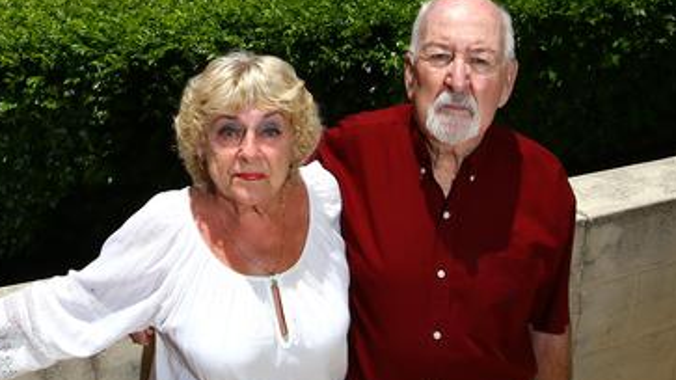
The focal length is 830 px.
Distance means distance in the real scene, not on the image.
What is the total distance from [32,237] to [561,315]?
94.2 inches

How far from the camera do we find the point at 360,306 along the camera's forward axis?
2.27 meters

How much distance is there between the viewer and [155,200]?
208cm

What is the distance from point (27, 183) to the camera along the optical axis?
344 centimetres

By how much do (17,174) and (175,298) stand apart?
5.73 feet

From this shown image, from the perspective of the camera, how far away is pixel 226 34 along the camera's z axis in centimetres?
365

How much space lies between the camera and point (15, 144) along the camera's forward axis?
3344 millimetres

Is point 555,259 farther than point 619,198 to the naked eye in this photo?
No

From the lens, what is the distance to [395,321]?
2.23 metres

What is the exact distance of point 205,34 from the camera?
3610mm

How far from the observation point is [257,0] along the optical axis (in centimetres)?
410

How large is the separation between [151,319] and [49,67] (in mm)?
1690

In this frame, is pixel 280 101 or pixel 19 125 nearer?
pixel 280 101

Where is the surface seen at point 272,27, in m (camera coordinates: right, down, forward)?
(-0.30, -0.76, 3.81)

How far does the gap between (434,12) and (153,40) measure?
5.30 ft

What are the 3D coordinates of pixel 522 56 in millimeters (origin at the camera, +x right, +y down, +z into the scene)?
(1012, -735, 4610)

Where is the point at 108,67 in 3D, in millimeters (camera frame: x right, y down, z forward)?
(-953, -507, 3367)

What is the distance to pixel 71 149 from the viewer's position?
136 inches

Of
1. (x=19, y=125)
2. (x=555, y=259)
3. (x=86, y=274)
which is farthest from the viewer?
(x=19, y=125)

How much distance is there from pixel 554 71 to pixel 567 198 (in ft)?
8.07

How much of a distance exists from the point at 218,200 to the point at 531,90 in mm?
2998

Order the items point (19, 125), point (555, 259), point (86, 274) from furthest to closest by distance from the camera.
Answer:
point (19, 125) > point (555, 259) > point (86, 274)
